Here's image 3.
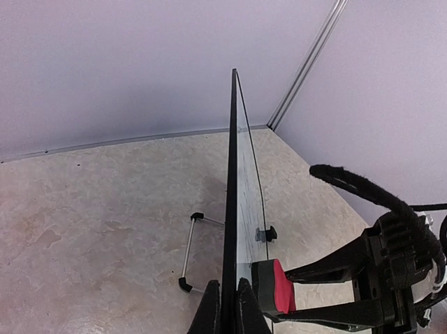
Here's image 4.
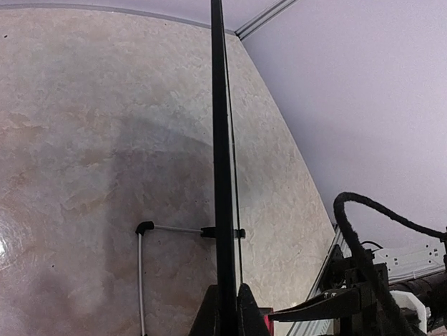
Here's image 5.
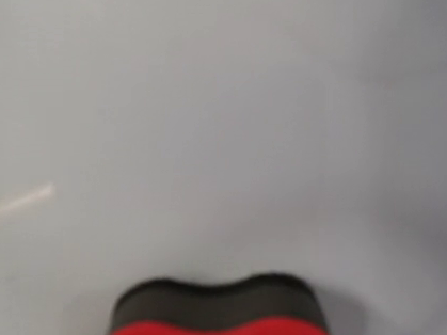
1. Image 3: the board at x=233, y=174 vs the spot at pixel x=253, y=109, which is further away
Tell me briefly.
It would be the spot at pixel x=253, y=109.
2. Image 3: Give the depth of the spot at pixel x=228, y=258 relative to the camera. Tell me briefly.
Depth: 10.6 cm.
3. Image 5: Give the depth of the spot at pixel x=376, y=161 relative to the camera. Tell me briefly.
The depth is 9.6 cm.
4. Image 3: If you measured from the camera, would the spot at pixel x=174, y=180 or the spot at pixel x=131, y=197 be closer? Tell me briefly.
The spot at pixel x=131, y=197, it seems.
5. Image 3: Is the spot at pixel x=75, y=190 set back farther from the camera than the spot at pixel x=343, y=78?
No
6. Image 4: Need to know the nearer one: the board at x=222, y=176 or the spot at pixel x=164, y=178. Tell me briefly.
The board at x=222, y=176 sits closer.
